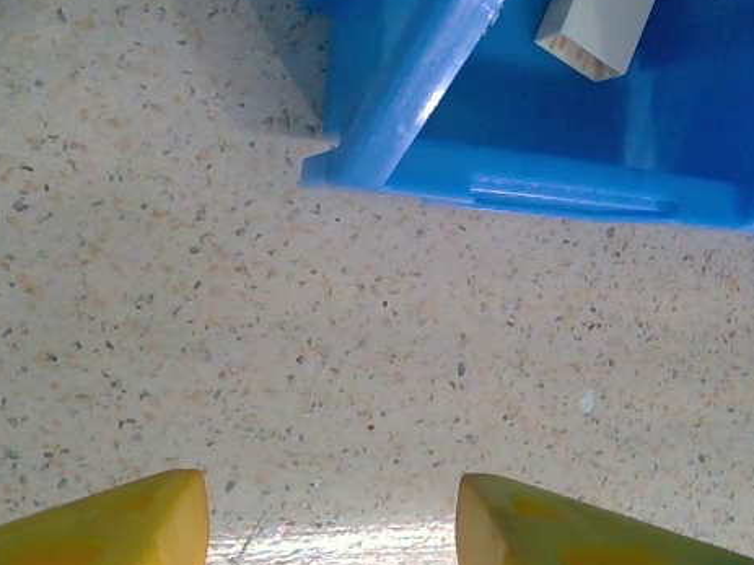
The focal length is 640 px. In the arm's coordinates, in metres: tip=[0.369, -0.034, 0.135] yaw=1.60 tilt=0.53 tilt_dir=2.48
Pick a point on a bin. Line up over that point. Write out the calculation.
Bin: at (718, 132)
Spot straight below the gripper: (203, 353)
Error right in the picture ≈ 0.162 m
Error up in the picture ≈ 0.071 m
Picture right, in the arm's axes = (cos(yaw), sin(yaw)) = (cos(1.60), sin(1.60)) = (-0.029, 1.000)
Picture up, in the arm's axes = (-sin(yaw), cos(yaw)) = (-1.000, -0.029)
Move = error right * picture right + error up * picture up = 0.162 * (-0.029, 1.000) + 0.071 * (-1.000, -0.029) = (-0.076, 0.160) m
Goal = tip + move = (0.369, -0.034) + (-0.076, 0.160) = (0.293, 0.126) m
Length of the move = sqrt((-0.076)^2 + 0.160^2) = 0.177 m
Lined up before moving (within 0.02 m)? 0.177 >= 0.02, so no
